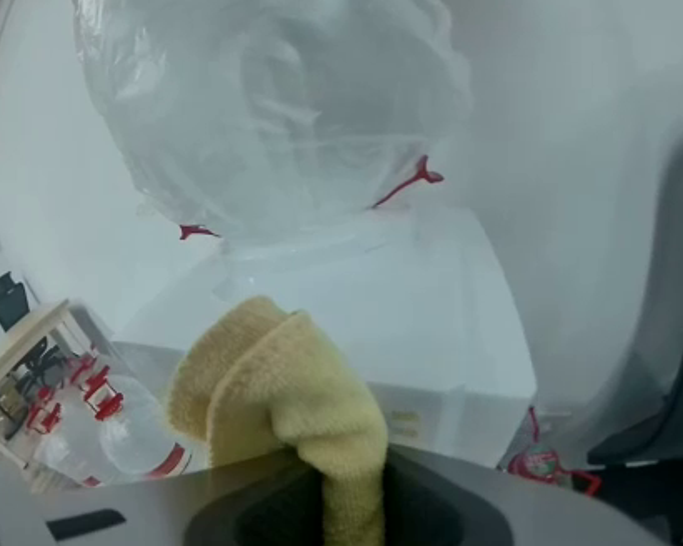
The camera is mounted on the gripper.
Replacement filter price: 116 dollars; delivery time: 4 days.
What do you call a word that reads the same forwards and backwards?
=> A word that reads the same both ways is called a palindrome.
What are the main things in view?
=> yellow cloth, clear plastic bag, white box-like object, clear containers with red parts, gripper
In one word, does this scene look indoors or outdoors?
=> Indoors
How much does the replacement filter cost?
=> The replacement filter costs 116 dollars.
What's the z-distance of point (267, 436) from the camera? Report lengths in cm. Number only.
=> 8.1
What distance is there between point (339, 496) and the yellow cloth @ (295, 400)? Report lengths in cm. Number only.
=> 4.0
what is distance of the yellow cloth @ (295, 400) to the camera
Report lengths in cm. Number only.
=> 7.8
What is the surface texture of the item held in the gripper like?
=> soft and fuzzy
